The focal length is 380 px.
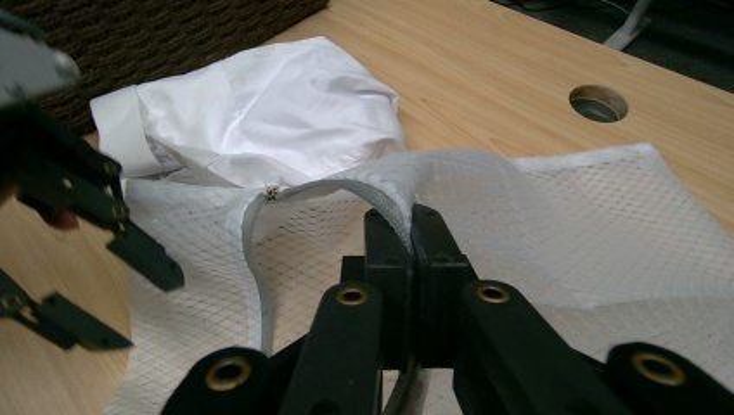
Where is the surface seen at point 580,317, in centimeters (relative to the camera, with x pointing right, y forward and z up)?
(12.7, 22.2, -6.5)

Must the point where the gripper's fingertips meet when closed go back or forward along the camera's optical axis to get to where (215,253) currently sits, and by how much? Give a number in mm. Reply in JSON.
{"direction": "forward", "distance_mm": 94}

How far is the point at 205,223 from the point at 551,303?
0.681 ft

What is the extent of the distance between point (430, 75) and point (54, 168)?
30.5 cm

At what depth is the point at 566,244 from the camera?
0.25m

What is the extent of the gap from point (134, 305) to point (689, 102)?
0.47m

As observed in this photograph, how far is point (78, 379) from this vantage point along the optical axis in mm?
225

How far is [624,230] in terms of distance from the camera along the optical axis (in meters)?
0.26

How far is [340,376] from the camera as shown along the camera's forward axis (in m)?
0.05

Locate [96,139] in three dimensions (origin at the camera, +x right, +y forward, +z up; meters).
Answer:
(-0.239, 0.331, 0.060)

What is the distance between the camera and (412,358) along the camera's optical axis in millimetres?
82

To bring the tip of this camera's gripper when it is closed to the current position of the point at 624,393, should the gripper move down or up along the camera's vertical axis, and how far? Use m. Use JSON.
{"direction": "down", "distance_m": 0.020}

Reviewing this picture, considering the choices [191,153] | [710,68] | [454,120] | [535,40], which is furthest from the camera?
[710,68]

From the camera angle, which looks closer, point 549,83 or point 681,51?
point 549,83

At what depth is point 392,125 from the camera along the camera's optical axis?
0.882 ft

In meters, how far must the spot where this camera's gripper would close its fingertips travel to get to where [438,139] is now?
0.23

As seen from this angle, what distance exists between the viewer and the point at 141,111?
0.28 m

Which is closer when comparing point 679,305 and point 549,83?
point 679,305

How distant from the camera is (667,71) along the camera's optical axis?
36.0 cm

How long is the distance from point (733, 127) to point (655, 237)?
6.46 inches

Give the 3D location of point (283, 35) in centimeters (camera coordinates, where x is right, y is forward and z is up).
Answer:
(-9.1, 41.0, 18.8)

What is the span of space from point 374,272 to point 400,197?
0.03m

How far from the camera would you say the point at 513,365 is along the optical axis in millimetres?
52

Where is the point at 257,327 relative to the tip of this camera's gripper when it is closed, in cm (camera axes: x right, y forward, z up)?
(-7.3, 10.7, -6.4)

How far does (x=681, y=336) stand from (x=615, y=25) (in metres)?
1.67

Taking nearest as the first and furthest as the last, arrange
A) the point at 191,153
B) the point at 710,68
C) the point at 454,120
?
the point at 191,153, the point at 454,120, the point at 710,68

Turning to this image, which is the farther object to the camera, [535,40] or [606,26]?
[606,26]
